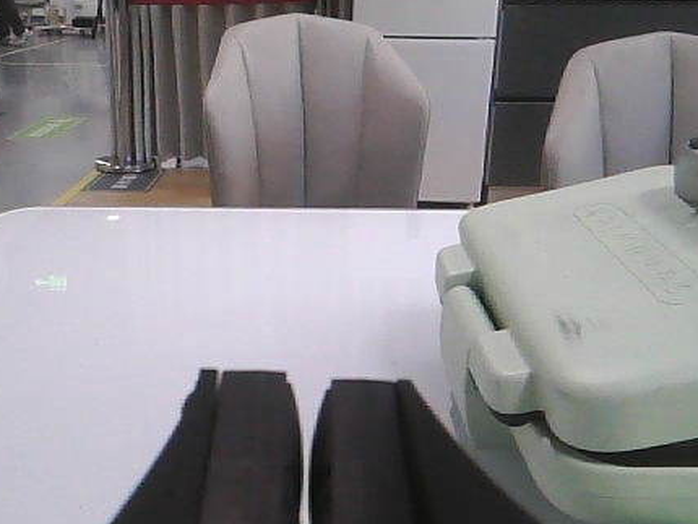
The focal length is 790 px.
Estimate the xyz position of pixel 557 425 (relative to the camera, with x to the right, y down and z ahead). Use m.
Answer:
(0.095, 0.074, 0.370)

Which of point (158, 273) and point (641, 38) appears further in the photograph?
point (641, 38)

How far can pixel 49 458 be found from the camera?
449mm

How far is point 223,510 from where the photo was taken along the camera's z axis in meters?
0.084

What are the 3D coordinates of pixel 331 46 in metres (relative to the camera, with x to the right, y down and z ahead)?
(-0.038, -0.476, 1.746)

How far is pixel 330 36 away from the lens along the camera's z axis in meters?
1.753

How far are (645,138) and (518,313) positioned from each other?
1078 millimetres

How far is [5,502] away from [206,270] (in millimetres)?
339

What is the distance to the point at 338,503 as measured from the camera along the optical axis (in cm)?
9.0

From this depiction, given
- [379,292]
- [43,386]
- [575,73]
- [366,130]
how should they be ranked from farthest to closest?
1. [366,130]
2. [575,73]
3. [379,292]
4. [43,386]

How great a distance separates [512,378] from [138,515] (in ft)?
1.075

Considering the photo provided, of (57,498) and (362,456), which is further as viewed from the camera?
(57,498)

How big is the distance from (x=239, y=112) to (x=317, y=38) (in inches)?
10.29

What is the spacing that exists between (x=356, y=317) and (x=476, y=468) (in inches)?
21.73

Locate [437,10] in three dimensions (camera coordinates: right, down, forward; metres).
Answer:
(0.357, -1.019, 3.229)

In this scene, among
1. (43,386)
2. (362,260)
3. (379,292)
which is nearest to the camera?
(43,386)

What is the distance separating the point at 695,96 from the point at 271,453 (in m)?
1.457

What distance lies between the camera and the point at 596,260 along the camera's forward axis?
17.85 inches

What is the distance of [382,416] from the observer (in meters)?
0.107

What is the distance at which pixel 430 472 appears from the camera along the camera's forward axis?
0.090 m

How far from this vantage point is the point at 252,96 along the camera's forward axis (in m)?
1.691

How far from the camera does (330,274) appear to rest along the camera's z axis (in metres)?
0.729
